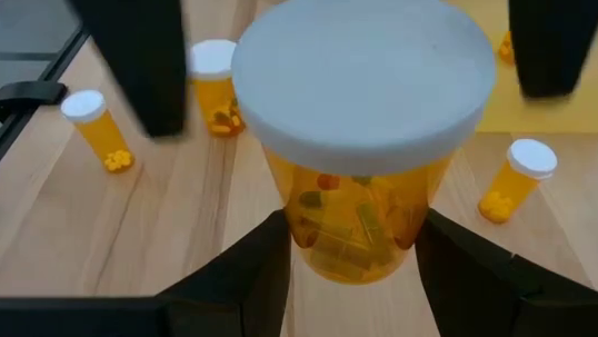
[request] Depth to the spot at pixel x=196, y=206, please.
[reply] 262 mm
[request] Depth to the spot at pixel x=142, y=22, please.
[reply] 68 mm
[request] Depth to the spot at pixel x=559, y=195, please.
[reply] 262 mm
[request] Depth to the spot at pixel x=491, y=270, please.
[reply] 66 mm
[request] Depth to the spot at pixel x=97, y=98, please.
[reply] 244 mm
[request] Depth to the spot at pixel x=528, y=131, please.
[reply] 302 mm
